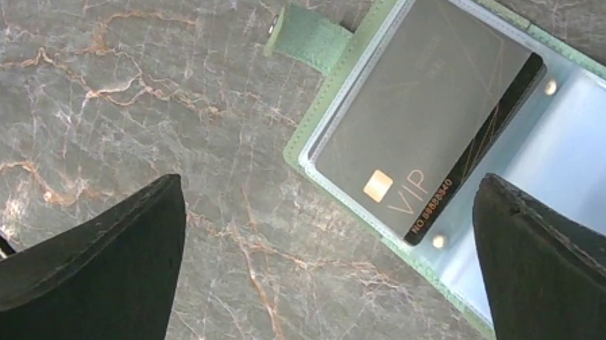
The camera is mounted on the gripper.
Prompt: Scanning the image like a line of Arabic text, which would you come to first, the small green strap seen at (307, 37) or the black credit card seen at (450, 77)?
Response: The black credit card

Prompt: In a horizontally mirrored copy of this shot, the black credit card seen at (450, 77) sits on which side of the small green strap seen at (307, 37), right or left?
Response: Left

